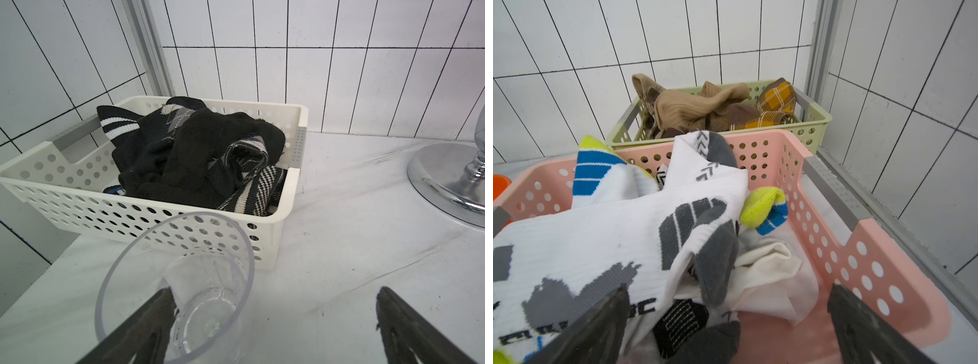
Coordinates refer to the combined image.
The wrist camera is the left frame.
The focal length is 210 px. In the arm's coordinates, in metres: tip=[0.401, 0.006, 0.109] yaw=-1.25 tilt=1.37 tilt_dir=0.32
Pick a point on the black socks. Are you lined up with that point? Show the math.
Black socks: pixel (191, 152)
Where the gripper would land, going straight down: (269, 360)
Gap right in the picture ≈ -0.083 m
Gap up in the picture ≈ 0.154 m
Picture right, in the arm's axes = (cos(yaw), sin(yaw)) = (cos(-1.25), sin(-1.25)) = (0.315, -0.949)
Picture up, in the arm's axes = (-sin(yaw), cos(yaw)) = (0.949, 0.315)
Move = gap right × picture right + gap up × picture up = -0.083 × (0.315, -0.949) + 0.154 × (0.949, 0.315) = (0.120, 0.127) m
Goal = tip + move = (0.401, 0.006) + (0.120, 0.127) = (0.521, 0.133) m
Length of the move = √(0.120² + 0.127²) = 0.175 m
Lined up (within 0.02 m)? 0.175 ≥ 0.02, so no
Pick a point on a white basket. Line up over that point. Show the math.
White basket: pixel (119, 217)
Where the gripper would land, going straight down: (269, 360)
Gap right in the picture ≈ -0.144 m
Gap up in the picture ≈ 0.094 m
Picture right, in the arm's axes = (cos(yaw), sin(yaw)) = (cos(-1.25), sin(-1.25)) = (0.315, -0.949)
Picture up, in the arm's axes = (-sin(yaw), cos(yaw)) = (0.949, 0.315)
Move = gap right × picture right + gap up × picture up = -0.144 × (0.315, -0.949) + 0.094 × (0.949, 0.315) = (0.044, 0.166) m
Goal = tip + move = (0.401, 0.006) + (0.044, 0.166) = (0.445, 0.172) m
Length of the move = √(0.044² + 0.166²) = 0.172 m
Already lined up (within 0.02 m)? 0.172 ≥ 0.02, so no
